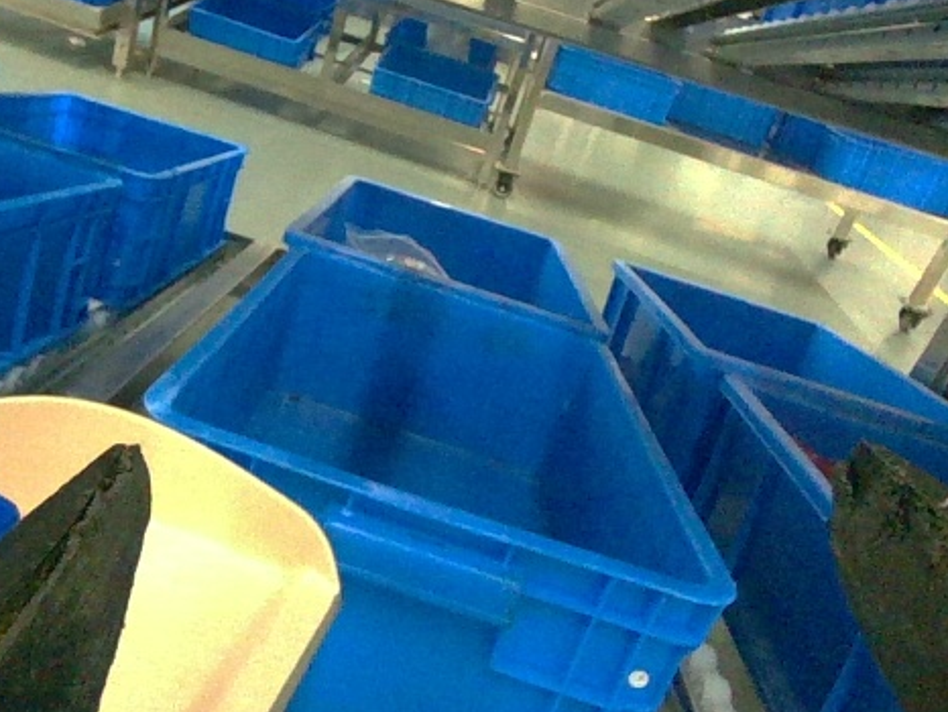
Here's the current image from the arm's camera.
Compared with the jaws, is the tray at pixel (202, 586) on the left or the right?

left

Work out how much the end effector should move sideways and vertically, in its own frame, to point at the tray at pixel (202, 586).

80 mm to the left / 196 mm down

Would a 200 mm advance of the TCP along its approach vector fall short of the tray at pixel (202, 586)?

no

